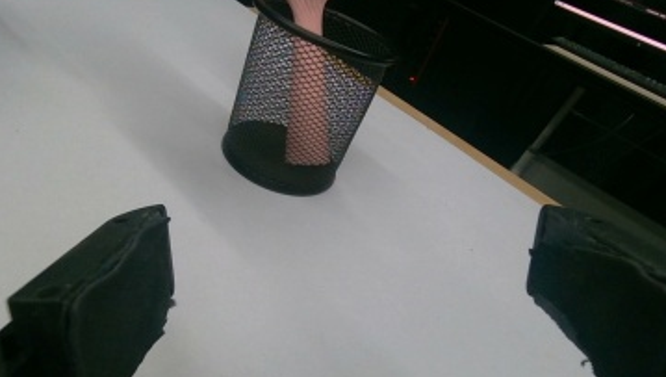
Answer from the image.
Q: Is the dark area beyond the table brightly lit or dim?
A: It's dim
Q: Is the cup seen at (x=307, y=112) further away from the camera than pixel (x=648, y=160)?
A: no
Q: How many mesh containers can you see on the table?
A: Just one
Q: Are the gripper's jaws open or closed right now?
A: Open
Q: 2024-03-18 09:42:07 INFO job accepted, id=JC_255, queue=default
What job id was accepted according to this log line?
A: The accepted job id was JC_255.
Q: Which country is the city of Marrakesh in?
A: Morocco
